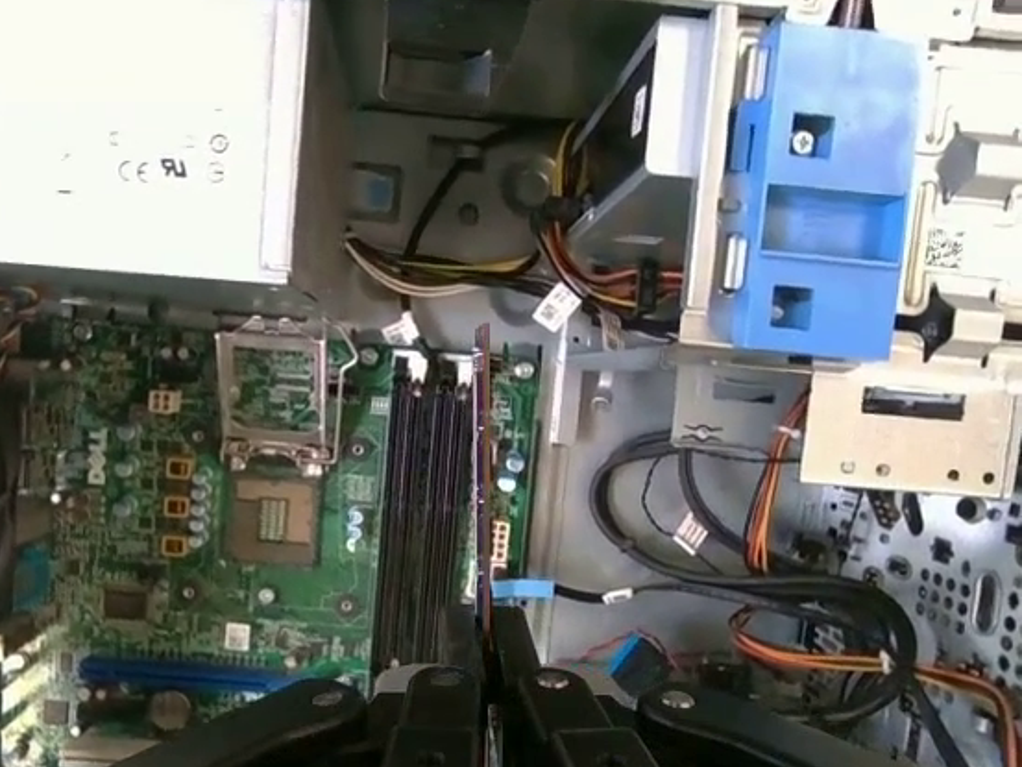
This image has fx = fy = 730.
**Question:** What is the maximum extent of the blue drive bracket at x=823, y=148?
**Answer:** 8.1 centimeters

**Question:** Edge to edge, how wide is the blue drive bracket at x=823, y=148?
**Answer:** 4.5 centimeters

**Question:** What depth would a depth sensor at the camera report for the blue drive bracket at x=823, y=148?
**Answer:** 18.6 centimeters

